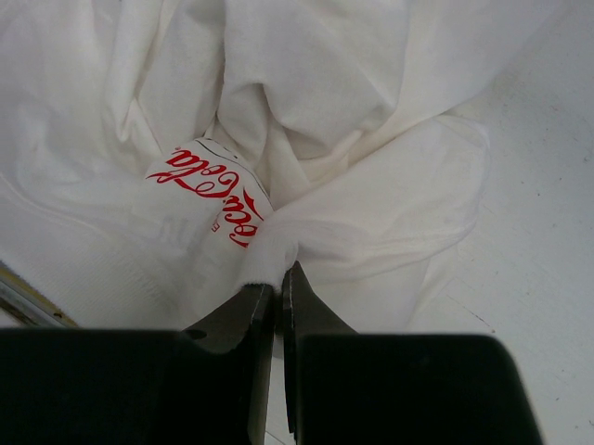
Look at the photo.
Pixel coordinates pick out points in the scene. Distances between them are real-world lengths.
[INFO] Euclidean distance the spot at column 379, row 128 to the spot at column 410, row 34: 2.3 inches
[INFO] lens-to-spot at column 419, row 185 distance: 7.4 inches
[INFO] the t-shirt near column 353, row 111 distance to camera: 6.8 inches
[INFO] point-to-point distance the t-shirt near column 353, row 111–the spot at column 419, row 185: 2.0 inches
